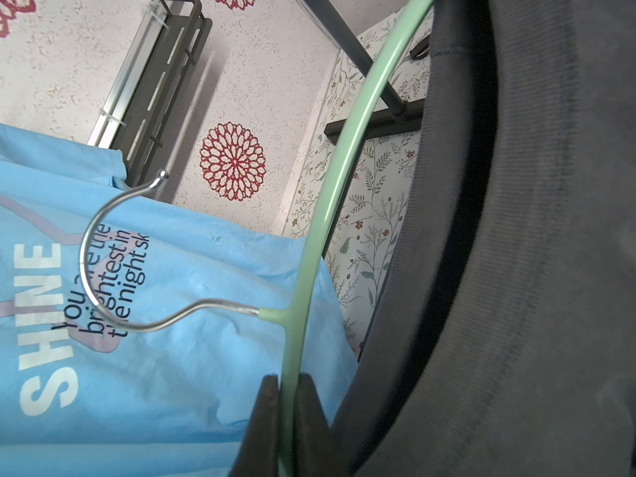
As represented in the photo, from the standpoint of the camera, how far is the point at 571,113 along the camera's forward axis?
0.248ft

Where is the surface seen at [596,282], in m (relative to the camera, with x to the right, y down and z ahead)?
(0.069, 0.010, 0.074)

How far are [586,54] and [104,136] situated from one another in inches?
21.29

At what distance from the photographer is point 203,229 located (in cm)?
36.4

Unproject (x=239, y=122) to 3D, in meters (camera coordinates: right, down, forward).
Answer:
(-0.180, -0.246, 0.589)

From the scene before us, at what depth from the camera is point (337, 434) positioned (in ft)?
0.319

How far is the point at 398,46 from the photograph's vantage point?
78mm

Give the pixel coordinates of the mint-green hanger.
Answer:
(318, 223)

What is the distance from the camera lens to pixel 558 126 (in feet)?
0.251

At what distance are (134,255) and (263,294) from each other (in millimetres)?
159

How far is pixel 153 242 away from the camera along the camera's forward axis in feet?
0.957

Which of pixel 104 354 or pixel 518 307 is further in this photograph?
pixel 104 354

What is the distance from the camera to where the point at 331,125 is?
626 millimetres

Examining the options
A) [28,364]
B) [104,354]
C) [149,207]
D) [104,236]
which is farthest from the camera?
[149,207]

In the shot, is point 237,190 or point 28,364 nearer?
point 28,364

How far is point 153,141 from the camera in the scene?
38.5 cm
